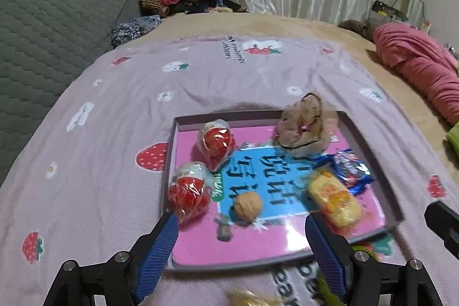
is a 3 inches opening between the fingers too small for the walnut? No.
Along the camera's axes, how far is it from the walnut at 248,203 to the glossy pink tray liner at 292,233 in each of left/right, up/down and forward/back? Right by 2.1 inches, down by 1.5 inches, forward by 0.2 inches.
